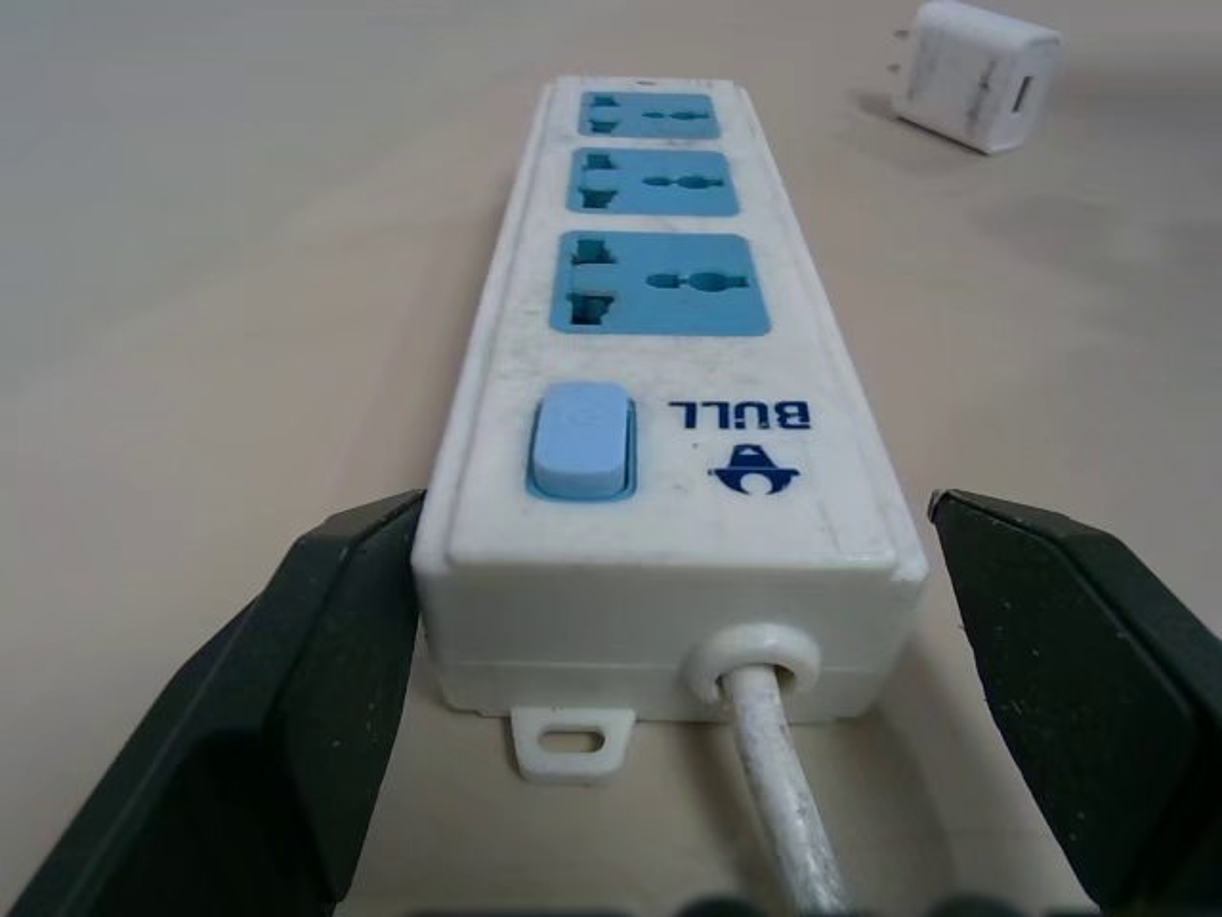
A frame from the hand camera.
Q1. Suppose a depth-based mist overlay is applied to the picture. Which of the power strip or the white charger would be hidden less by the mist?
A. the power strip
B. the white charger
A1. A

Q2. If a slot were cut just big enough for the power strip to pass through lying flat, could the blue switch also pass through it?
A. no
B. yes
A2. B

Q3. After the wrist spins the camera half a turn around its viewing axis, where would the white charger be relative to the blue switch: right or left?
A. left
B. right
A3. A

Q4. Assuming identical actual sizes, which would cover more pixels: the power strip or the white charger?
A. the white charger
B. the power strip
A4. B

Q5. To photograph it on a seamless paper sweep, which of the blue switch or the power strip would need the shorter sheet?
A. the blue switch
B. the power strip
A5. A

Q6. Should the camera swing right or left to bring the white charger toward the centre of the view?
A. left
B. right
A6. B

